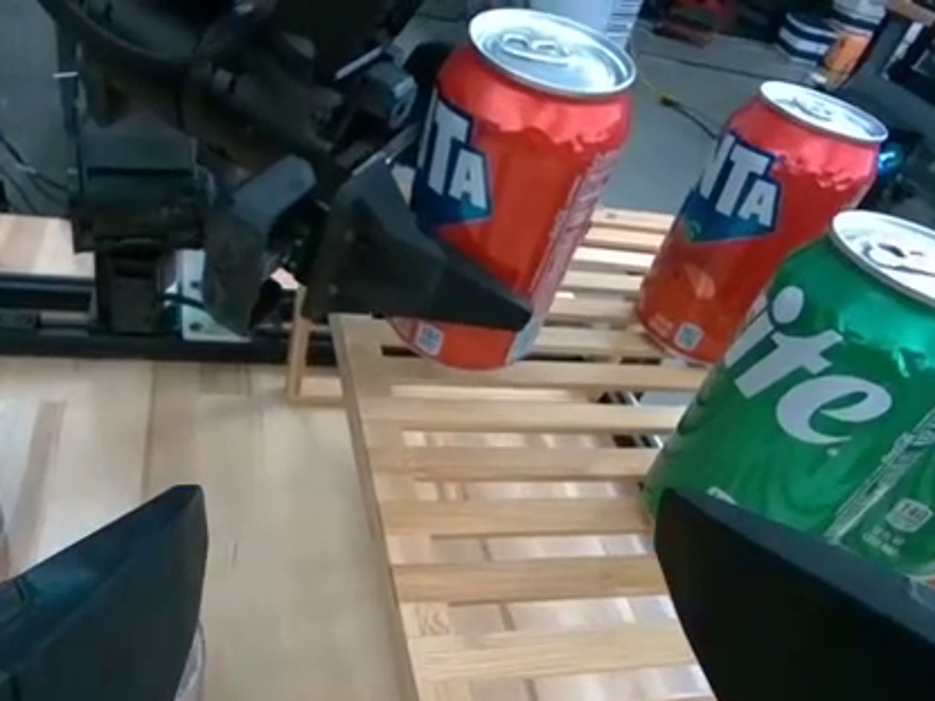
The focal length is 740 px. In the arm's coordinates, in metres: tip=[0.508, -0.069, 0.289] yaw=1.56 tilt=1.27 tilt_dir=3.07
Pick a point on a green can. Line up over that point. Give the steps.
Green can: at (866, 357)
Going straight down, the gripper lands: below the image
Error right in the image ≈ 0.122 m
Error up in the image ≈ 0.085 m
Image right, in the arm's axes = (cos(yaw), sin(yaw)) = (cos(1.56), sin(1.56)) = (0.011, 1.000)
Image up, in the arm's axes = (-sin(yaw), cos(yaw)) = (-1.000, 0.011)
Move = error right × image right + error up × image up = 0.122 × (0.011, 1.000) + 0.085 × (-1.000, 0.011) = (-0.084, 0.123) m
New position = tip + move = (0.508, -0.069) + (-0.084, 0.123) = (0.424, 0.054) m
Length of the move = √((-0.084)² + 0.123²) = 0.149 m
Lined up to begin with (within 0.02 m)? 0.149 ≥ 0.02, so no
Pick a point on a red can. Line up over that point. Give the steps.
Red can: at (526, 127)
Going straight down, the gripper lands: below the image
Error right in the image ≈ 0.029 m
Error up in the image ≈ 0.147 m
Image right, in the arm's axes = (cos(yaw), sin(yaw)) = (cos(1.56), sin(1.56)) = (0.011, 1.000)
Image up, in the arm's axes = (-sin(yaw), cos(yaw)) = (-1.000, 0.011)
Move = error right × image right + error up × image up = 0.029 × (0.011, 1.000) + 0.147 × (-1.000, 0.011) = (-0.147, 0.031) m
New position = tip + move = (0.508, -0.069) + (-0.147, 0.031) = (0.361, -0.038) m
Length of the move = √((-0.147)² + 0.031²) = 0.150 m
Lined up to begin with (within 0.02 m)? 0.150 ≥ 0.02, so no
